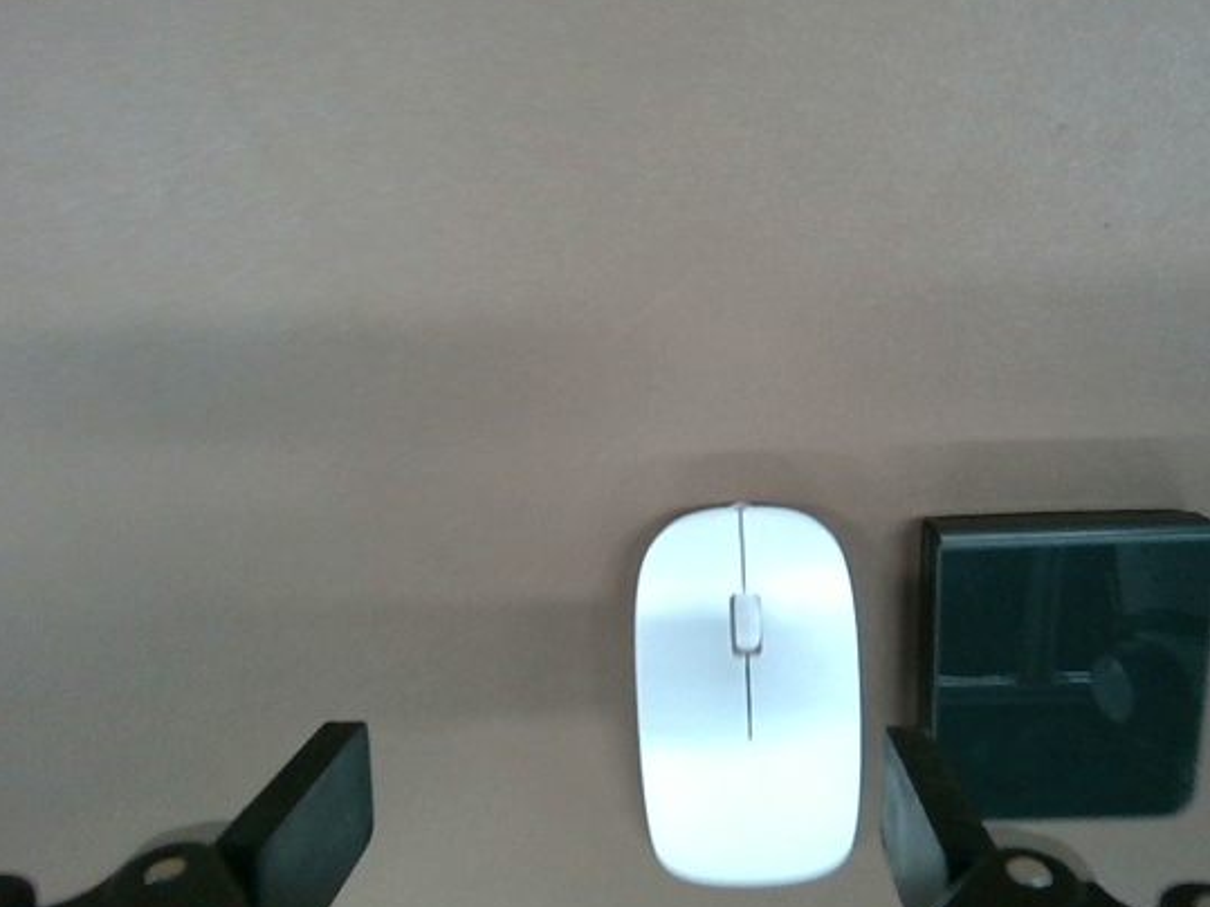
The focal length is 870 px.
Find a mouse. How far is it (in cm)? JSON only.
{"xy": [746, 620], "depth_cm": 21.5}
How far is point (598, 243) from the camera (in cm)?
21.7
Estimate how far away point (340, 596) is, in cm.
24.0
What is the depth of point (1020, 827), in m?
0.250
